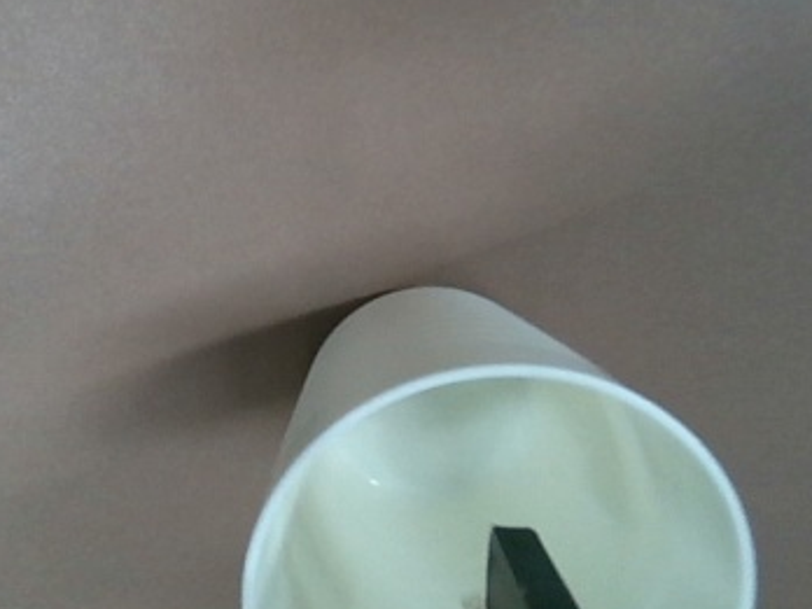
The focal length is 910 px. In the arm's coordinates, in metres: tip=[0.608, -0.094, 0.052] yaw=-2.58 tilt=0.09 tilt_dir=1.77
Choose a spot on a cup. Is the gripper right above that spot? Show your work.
Cup: pixel (449, 423)
Where the gripper would land: (243, 444)
Error right in the picture ≈ 0.050 m
Error up in the picture ≈ 0.006 m
Picture right, in the arm's axes = (cos(yaw), sin(yaw)) = (cos(-2.58), sin(-2.58)) = (-0.846, -0.533)
Picture up, in the arm's axes = (-sin(yaw), cos(yaw)) = (0.533, -0.846)
Move = error right × picture right + error up × picture up = 0.050 × (-0.846, -0.533) + 0.006 × (0.533, -0.846) = (-0.039, -0.032) m
New position = tip + move = (0.608, -0.094) + (-0.039, -0.032) = (0.569, -0.126) m
Distance to move = √((-0.039)² + (-0.032)²) = 0.050 m
Lined up (within 0.02 m)? 0.050 ≥ 0.02, so no
